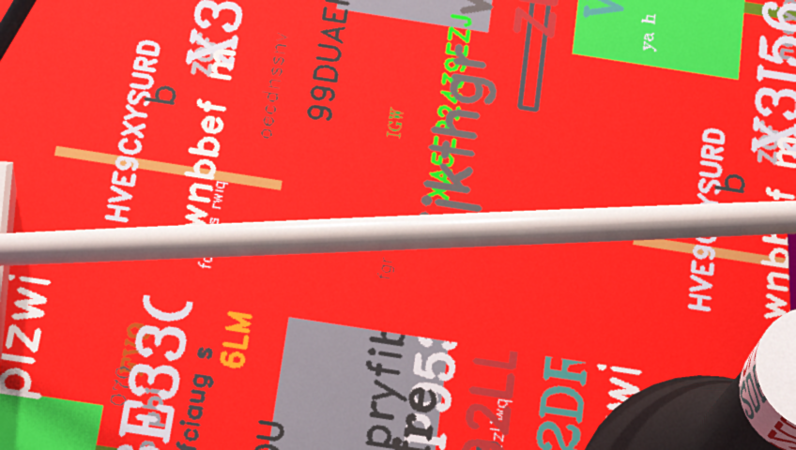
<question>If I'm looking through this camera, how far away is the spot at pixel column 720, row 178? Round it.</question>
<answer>Approximately 91 cm</answer>
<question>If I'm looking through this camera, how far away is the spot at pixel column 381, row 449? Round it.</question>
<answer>Approximately 86 cm</answer>
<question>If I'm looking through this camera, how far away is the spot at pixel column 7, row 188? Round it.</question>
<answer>Approximately 85 cm</answer>
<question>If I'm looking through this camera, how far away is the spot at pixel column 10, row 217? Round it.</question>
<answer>Approximately 86 cm</answer>
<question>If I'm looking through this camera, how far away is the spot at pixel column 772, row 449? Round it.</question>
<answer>Approximately 57 cm</answer>
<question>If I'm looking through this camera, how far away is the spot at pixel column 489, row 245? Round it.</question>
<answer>Approximately 64 cm</answer>
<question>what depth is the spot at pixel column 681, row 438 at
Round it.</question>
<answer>Approximately 62 cm</answer>
